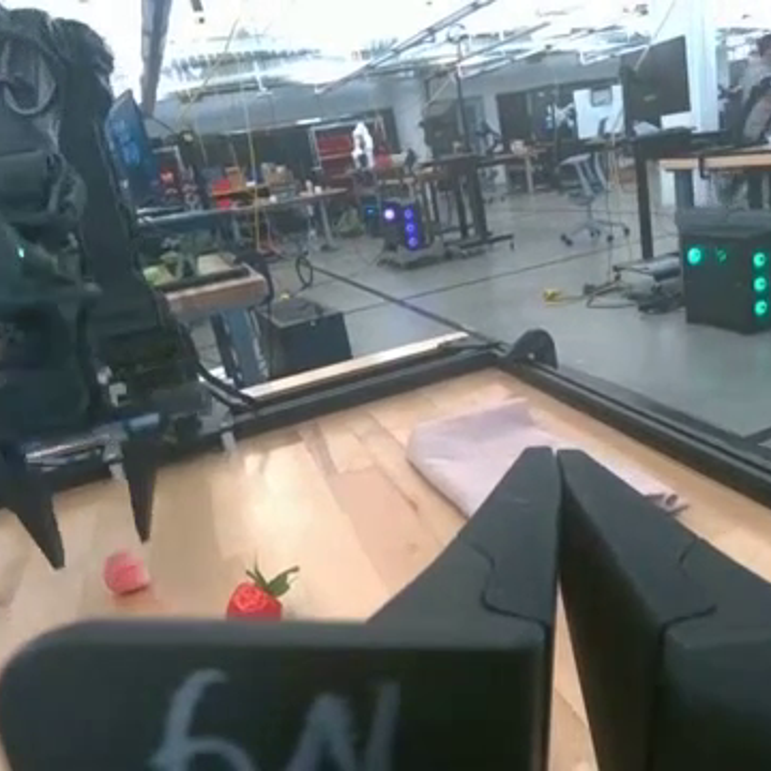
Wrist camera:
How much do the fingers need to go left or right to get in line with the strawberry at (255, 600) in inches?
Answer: left by 5.7 in
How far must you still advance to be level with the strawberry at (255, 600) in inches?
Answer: 9.5 in
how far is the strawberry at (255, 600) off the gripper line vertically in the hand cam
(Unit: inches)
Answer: down by 8.2 in
